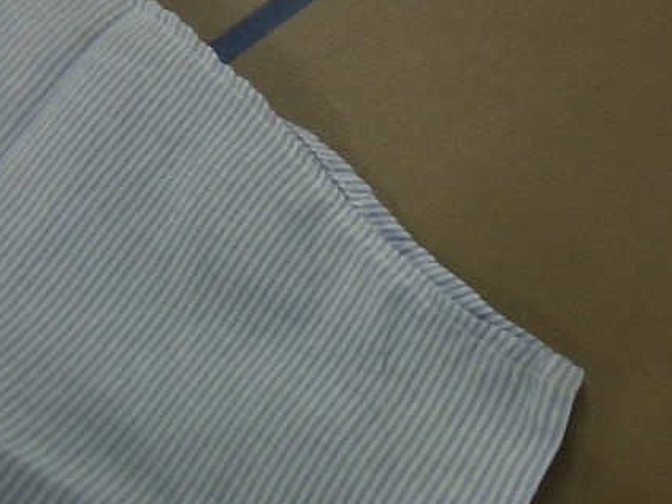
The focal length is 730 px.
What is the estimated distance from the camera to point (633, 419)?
168 mm

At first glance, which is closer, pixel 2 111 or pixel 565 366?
pixel 565 366

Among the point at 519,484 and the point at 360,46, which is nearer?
the point at 519,484

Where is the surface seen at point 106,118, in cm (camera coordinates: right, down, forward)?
(-6.4, -3.7, 20.6)

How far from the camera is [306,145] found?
207 mm

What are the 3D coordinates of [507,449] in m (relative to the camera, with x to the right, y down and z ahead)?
(0.040, 0.046, 0.168)

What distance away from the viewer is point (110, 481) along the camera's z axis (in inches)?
6.85

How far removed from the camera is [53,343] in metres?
0.188

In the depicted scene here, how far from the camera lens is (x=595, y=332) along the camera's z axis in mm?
177

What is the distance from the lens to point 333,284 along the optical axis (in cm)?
18.9

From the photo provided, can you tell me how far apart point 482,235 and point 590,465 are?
0.062 m

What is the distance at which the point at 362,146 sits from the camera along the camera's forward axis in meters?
0.207

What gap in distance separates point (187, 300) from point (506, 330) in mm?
82

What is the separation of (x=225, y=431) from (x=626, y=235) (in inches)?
4.39

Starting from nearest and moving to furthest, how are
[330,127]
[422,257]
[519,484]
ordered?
[519,484]
[422,257]
[330,127]

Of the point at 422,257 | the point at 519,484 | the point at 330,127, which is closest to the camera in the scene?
the point at 519,484

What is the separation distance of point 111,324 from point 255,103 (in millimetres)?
71

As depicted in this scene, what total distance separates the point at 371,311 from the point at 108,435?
72 mm

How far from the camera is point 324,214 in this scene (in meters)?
0.195

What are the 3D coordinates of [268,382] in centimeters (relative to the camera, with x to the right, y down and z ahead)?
(-1.7, 3.3, 18.2)

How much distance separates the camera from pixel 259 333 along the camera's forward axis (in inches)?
7.43

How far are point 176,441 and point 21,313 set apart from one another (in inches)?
2.11

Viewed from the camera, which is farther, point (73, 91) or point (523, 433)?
point (73, 91)
